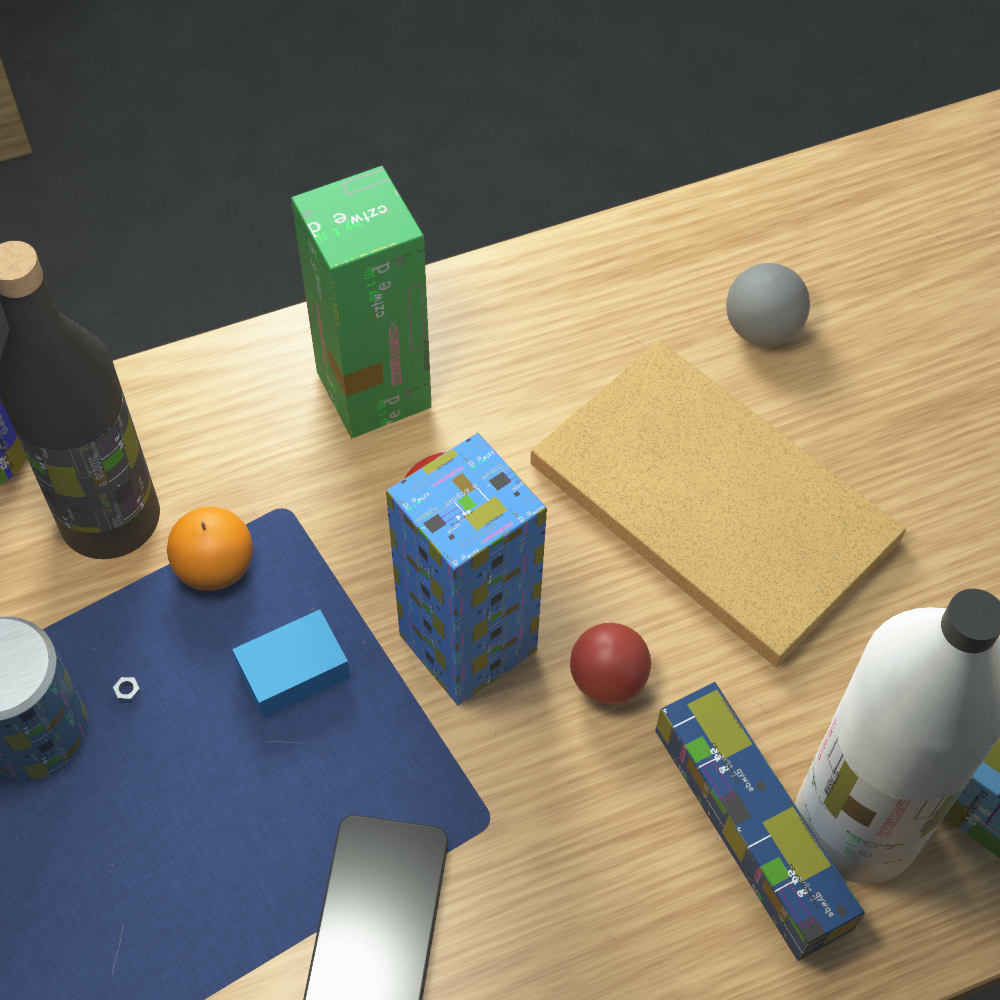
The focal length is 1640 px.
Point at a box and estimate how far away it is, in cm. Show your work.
Position in the image: (718, 501)
Opposite edges: (596, 395), (842, 599)
Span in the image = √((842 − 596)² + (599 − 395)²) = 320 px
Actual span ≈ 24.6 cm
Distance = focal length × actual span / span in the image = 1640 × 24.6 / 320 = 126.1 cm
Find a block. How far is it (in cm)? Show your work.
Position in the image: (291, 663)
Opposite edges: (247, 684), (336, 642)
Span in the image = √((336 − 247)² + (684 − 642)²) = 98 px
Actual span ≈ 6.8 cm
Distance = focal length × actual span / span in the image = 1640 × 6.8 / 98 = 113.8 cm
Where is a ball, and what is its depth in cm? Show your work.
Position in the image: (610, 663)
Opposite edges: (570, 663), (650, 663)
Span in the image = 650 − 570 = 80 px
Actual span ≈ 5.5 cm
Distance = focal length × actual span / span in the image = 1640 × 5.5 / 80 = 112.8 cm
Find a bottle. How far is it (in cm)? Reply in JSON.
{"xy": [71, 418], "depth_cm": 106.1}
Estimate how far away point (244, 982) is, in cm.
105.8
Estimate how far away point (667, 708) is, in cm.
111.5
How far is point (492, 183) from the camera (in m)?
2.575
